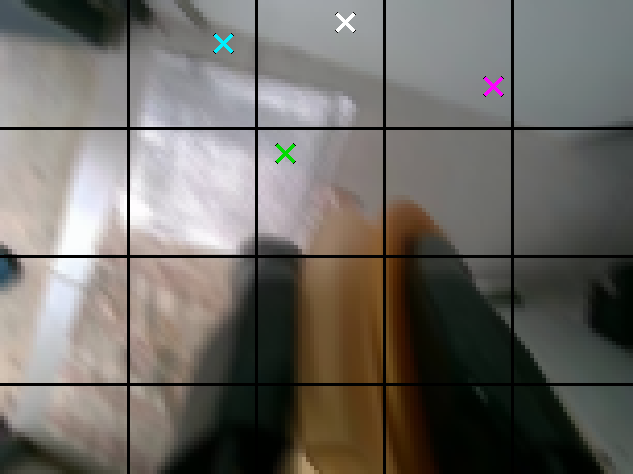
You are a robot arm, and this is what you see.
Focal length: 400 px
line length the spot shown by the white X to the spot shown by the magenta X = 0.192 metres
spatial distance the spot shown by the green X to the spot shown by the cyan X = 0.192 metres
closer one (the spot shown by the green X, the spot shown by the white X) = the spot shown by the white X
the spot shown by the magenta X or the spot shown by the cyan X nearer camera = the spot shown by the magenta X
